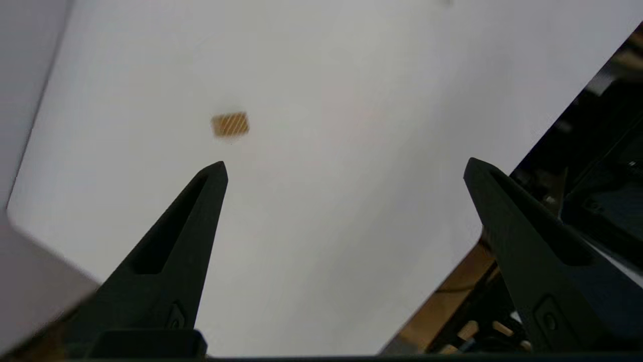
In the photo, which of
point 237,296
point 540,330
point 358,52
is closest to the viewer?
point 540,330

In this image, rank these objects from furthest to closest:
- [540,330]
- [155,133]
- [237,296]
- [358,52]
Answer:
1. [237,296]
2. [155,133]
3. [358,52]
4. [540,330]

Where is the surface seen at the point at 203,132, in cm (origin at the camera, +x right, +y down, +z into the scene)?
(-16.3, -7.0, 43.0)

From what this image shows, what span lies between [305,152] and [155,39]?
0.241 meters

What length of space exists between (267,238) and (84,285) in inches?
31.08

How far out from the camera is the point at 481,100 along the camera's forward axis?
1.193 ft

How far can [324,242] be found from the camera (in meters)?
0.438

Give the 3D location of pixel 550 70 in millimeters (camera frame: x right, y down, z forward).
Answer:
(242, -124, 346)

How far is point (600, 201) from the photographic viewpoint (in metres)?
0.379

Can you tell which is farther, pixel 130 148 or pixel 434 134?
pixel 130 148

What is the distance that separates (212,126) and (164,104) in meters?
0.073

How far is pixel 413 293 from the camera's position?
0.434m

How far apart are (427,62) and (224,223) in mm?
336

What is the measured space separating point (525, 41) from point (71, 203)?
25.62 inches

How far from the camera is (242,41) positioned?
393 mm

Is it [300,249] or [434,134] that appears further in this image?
[300,249]

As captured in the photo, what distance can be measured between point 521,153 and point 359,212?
0.202 metres

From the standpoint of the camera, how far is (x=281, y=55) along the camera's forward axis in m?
0.389

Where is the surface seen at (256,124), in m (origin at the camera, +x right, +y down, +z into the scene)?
(-0.089, -0.078, 0.415)

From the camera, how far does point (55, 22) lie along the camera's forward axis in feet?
1.359

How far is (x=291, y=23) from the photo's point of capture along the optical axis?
1.243ft

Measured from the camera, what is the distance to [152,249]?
3.29 inches

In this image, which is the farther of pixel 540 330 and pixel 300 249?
pixel 300 249
